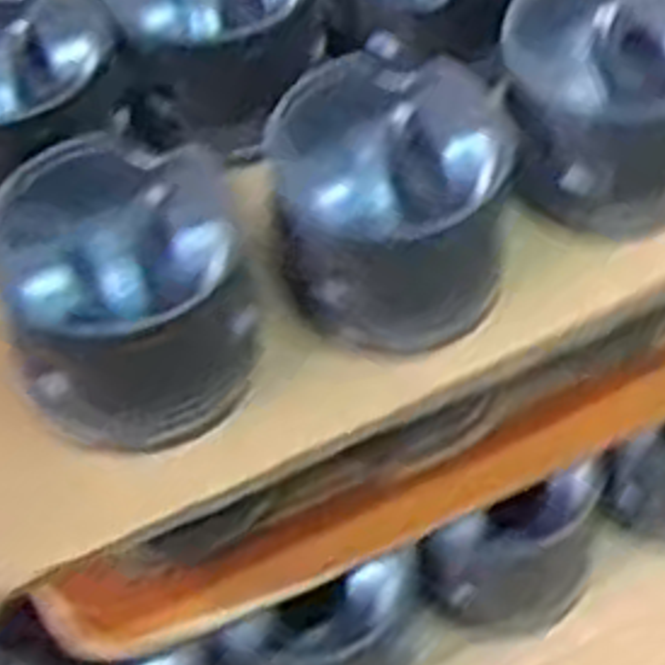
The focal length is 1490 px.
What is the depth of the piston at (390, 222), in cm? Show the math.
Edges: (386, 59), (388, 355)
Actual span ≈ 11.5 cm
Span in the image = sqrt((388 - 386)^2 + (355 - 59)^2) = 296 px
Distance = focal length * actual span / span in the image = 1490 * 11.5 / 296 = 57.9 cm
